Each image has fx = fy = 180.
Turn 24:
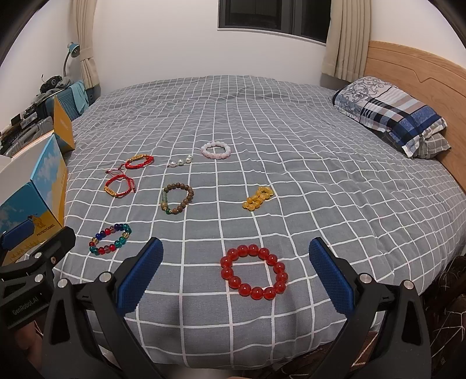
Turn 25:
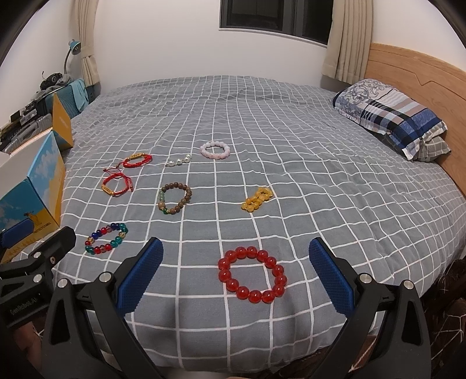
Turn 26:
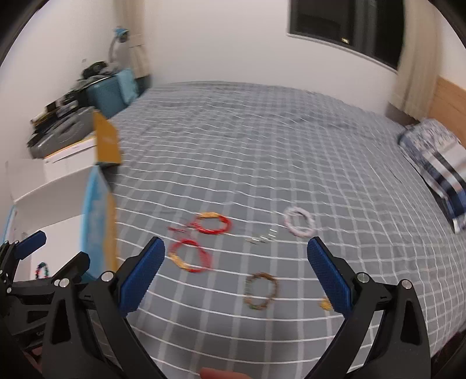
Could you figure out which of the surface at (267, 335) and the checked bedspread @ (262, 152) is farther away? The checked bedspread @ (262, 152).
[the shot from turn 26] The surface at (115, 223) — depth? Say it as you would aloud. Thirty-two centimetres.
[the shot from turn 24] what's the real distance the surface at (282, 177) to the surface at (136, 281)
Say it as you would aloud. Thirty-one centimetres.
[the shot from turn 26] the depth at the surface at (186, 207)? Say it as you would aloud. Thirty-seven centimetres.
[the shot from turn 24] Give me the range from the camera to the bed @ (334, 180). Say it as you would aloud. Thirty-four centimetres.
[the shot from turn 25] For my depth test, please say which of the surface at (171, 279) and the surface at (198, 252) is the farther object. The surface at (198, 252).
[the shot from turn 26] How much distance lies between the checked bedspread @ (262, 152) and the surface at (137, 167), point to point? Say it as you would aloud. Thirty-nine centimetres.
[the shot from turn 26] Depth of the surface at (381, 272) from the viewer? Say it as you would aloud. Twenty-five centimetres.
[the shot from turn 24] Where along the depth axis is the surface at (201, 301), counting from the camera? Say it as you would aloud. Sixteen centimetres.
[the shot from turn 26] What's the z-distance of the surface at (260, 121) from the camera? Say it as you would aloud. Seventy-three centimetres.
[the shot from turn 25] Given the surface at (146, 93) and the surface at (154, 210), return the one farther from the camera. The surface at (146, 93).
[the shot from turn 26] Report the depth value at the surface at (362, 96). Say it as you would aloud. Eighty-six centimetres.
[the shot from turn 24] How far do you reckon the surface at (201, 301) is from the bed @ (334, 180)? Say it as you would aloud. Thirty-three centimetres.
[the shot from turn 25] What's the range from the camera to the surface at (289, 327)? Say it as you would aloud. Fourteen centimetres.
